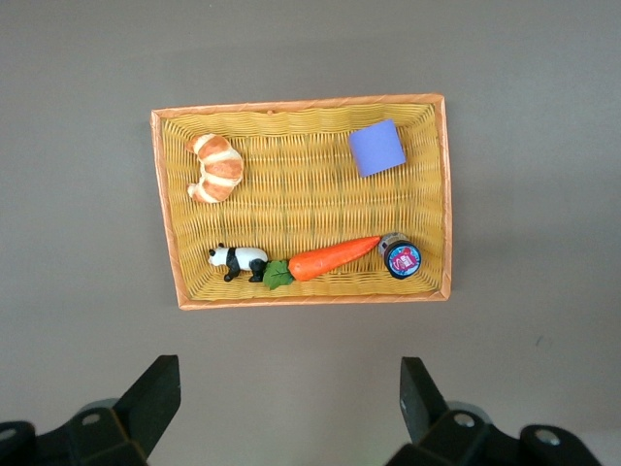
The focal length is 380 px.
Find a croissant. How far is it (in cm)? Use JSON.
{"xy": [220, 160], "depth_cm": 52.3}
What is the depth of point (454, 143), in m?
0.56
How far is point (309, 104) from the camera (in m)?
0.50
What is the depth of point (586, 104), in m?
0.55
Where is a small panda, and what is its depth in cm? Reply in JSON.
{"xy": [240, 259], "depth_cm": 56.4}
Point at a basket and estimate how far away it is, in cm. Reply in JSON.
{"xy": [301, 199], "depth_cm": 57.6}
